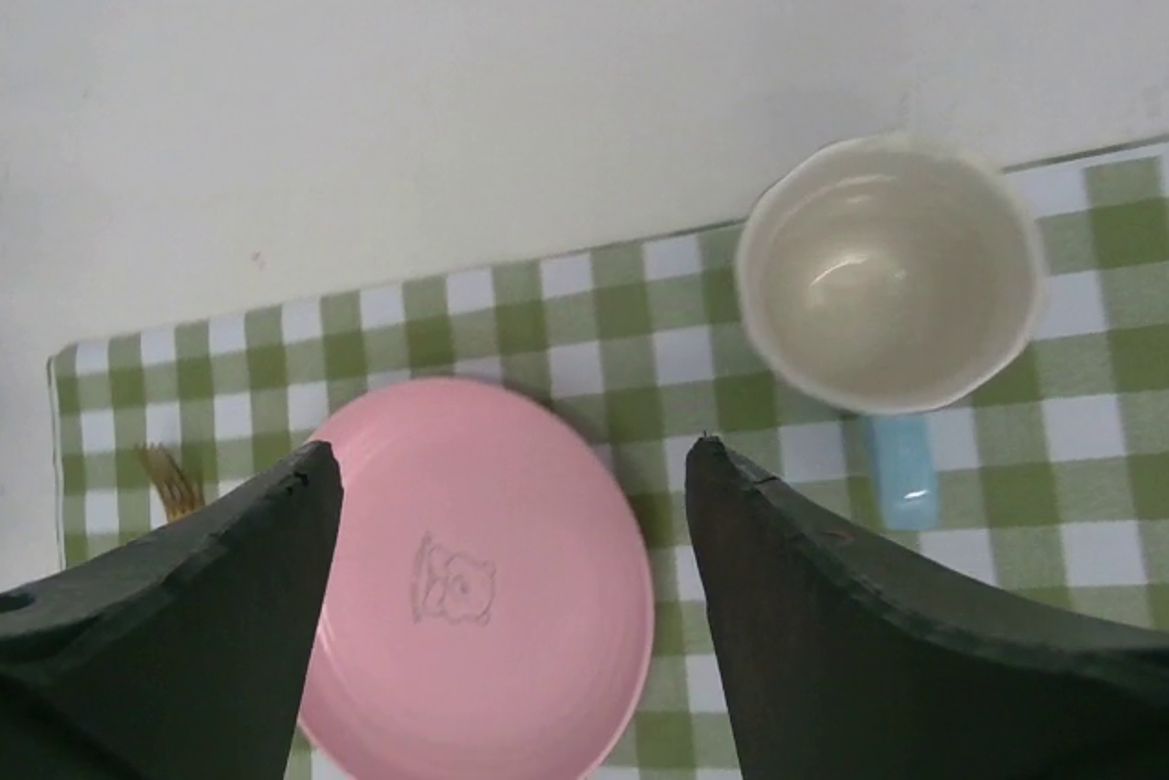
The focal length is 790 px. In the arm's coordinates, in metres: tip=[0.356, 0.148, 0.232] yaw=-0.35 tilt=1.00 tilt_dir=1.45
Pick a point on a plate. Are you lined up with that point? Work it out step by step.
Plate: pixel (480, 652)
Spot straight below the gripper: (687, 438)
Gap right in the image ≈ -0.100 m
Gap up in the image ≈ -0.102 m
Image right, in the arm's axes = (cos(yaw), sin(yaw)) = (cos(-0.35), sin(-0.35)) = (0.939, -0.343)
Image up, in the arm's axes = (-sin(yaw), cos(yaw)) = (0.343, 0.939)
Move = gap right × image right + gap up × image up = -0.100 × (0.939, -0.343) + (-0.102) × (0.343, 0.939) = (-0.129, -0.061) m
Target = tip + move = (0.356, 0.148) + (-0.129, -0.061) = (0.227, 0.087) m
Length of the move = √((-0.129)² + (-0.061)²) = 0.143 m
Lined up (within 0.02 m)? 0.143 ≥ 0.02, so no
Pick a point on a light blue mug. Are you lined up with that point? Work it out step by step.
Light blue mug: pixel (890, 249)
Spot straight below the gripper: (687, 438)
Gap right in the image ≈ 0.086 m
Gap up in the image ≈ 0.078 m
Image right, in the arm's axes = (cos(yaw), sin(yaw)) = (cos(-0.35), sin(-0.35)) = (0.939, -0.343)
Image up, in the arm's axes = (-sin(yaw), cos(yaw)) = (0.343, 0.939)
Move = gap right × image right + gap up × image up = 0.086 × (0.939, -0.343) + 0.078 × (0.343, 0.939) = (0.108, 0.044) m
Target = tip + move = (0.356, 0.148) + (0.108, 0.044) = (0.464, 0.192) m
Length of the move = √(0.108² + 0.044²) = 0.117 m
Lined up (within 0.02 m)? 0.117 ≥ 0.02, so no
